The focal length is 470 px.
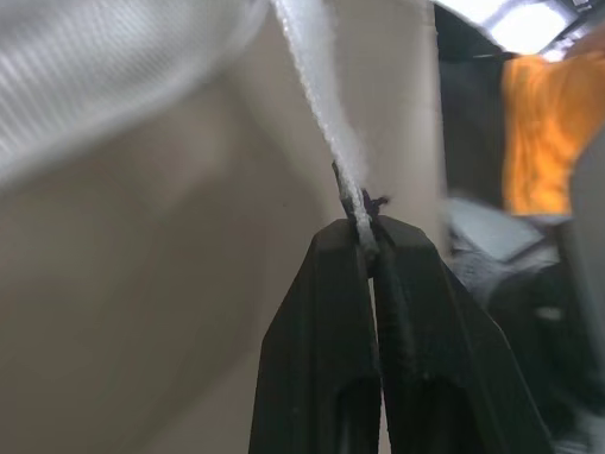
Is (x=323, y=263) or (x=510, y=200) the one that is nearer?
(x=323, y=263)

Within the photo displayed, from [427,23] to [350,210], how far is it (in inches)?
5.53

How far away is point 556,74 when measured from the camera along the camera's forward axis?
855 millimetres

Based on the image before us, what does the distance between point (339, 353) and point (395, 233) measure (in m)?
0.029

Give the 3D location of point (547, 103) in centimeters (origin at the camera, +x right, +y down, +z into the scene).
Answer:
(45.6, -22.9, 83.7)

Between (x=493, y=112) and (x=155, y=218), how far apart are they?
864 millimetres

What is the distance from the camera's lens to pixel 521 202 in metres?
0.842

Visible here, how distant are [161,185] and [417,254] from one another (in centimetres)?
5.7

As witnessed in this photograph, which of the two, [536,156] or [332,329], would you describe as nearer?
[332,329]

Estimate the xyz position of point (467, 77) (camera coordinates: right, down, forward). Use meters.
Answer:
(0.312, -0.281, 0.855)

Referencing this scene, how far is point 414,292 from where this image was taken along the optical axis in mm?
69

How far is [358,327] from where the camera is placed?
65mm

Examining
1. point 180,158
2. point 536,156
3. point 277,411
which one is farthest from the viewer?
point 536,156

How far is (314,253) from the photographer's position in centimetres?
7.9

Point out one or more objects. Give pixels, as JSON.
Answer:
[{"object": "strap", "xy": [297, 49]}]

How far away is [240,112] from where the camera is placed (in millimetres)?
117

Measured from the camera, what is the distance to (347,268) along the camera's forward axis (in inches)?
2.93

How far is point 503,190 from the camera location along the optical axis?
846 mm
